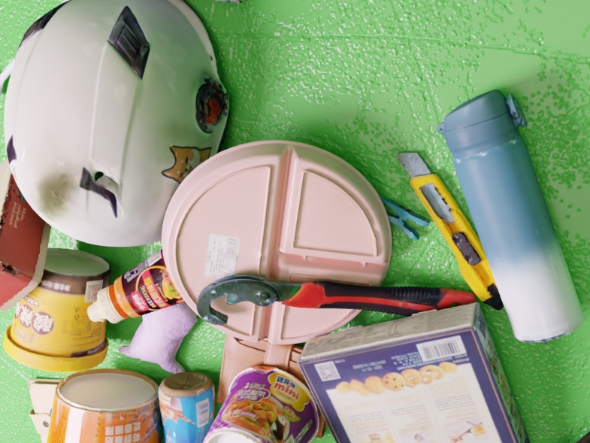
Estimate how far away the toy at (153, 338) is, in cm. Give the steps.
Opposite edges: (183, 302), (159, 365)
Real size across the line of sight ≈ 7.9 cm
Size in pixels = √((183 − 159)² + (365 − 302)²) = 67 px
Focal length ≈ 690 px
Distance = focal length × real size / size in pixels = 690 × 7.9 / 67 = 81.4 cm
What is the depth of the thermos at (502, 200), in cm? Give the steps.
Opposite edges: (473, 98), (561, 336)
Real size across the line of sight ≈ 22.4 cm
Size in pixels = √((561 − 473)² + (336 − 98)²) = 254 px
Distance = focal length × real size / size in pixels = 690 × 22.4 / 254 = 60.9 cm
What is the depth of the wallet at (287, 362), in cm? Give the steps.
Opposite edges: (216, 399), (322, 415)
Real size across the line of sight ≈ 12.0 cm
Size in pixels = √((322 − 216)² + (415 − 399)²) = 107 px
Distance = focal length × real size / size in pixels = 690 × 12.0 / 107 = 77.4 cm
